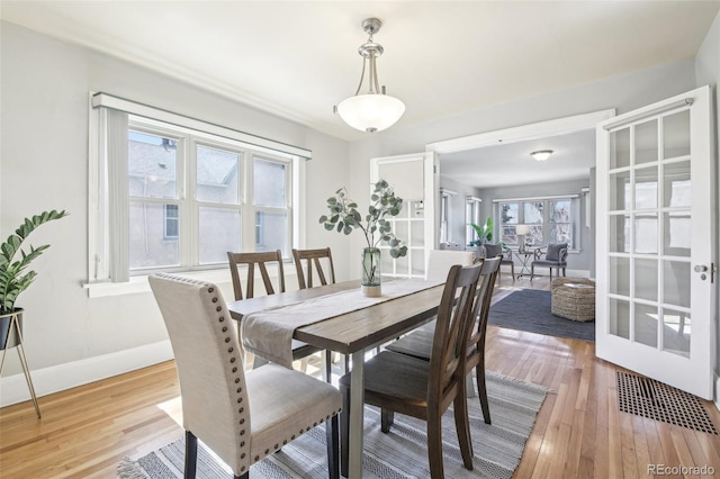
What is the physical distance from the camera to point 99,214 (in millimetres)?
2482

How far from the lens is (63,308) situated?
2332mm

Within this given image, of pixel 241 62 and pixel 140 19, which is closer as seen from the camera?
pixel 140 19

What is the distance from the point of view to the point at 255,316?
4.78ft

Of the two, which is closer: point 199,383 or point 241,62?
point 199,383

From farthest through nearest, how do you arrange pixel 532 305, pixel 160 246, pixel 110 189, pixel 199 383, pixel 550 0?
pixel 532 305, pixel 160 246, pixel 110 189, pixel 550 0, pixel 199 383

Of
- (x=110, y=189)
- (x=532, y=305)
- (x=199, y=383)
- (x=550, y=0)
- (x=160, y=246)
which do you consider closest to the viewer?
(x=199, y=383)

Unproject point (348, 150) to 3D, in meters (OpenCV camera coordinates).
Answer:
(-0.17, -1.28, 4.75)

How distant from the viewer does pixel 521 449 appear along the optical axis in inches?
65.8

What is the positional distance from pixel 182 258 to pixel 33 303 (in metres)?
1.04

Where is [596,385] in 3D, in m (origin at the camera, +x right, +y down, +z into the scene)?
(1.70, 1.05, 2.39)

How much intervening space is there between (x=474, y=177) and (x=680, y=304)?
577 centimetres

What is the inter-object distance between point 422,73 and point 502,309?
3415mm

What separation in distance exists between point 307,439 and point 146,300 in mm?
1876

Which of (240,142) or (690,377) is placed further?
(240,142)

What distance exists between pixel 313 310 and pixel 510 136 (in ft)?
9.50

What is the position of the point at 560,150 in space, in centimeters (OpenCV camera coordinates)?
(327, -146, 540)

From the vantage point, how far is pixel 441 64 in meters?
2.68

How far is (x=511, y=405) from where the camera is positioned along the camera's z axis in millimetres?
2100

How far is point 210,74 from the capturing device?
112 inches

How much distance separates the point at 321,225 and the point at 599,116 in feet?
10.1

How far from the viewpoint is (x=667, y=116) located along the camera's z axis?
243cm

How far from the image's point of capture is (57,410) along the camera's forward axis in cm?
204
